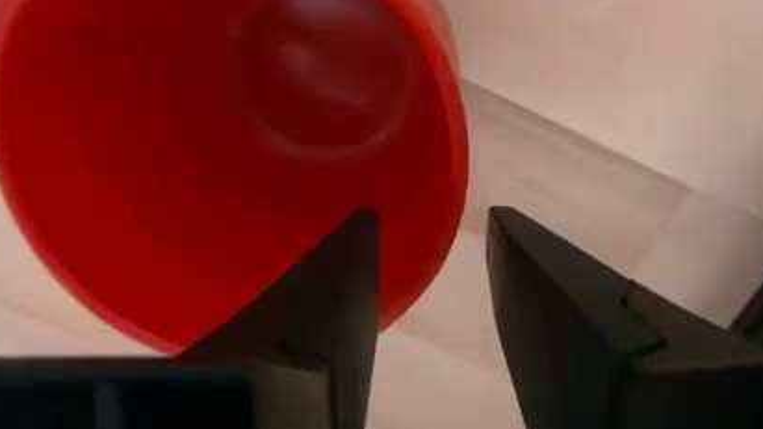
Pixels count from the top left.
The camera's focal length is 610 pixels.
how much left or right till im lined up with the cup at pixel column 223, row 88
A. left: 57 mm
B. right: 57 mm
A
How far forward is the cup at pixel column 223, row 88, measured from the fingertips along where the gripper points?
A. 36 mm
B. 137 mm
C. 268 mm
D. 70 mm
D
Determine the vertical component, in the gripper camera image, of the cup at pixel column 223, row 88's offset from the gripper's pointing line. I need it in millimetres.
Up: 5 mm.
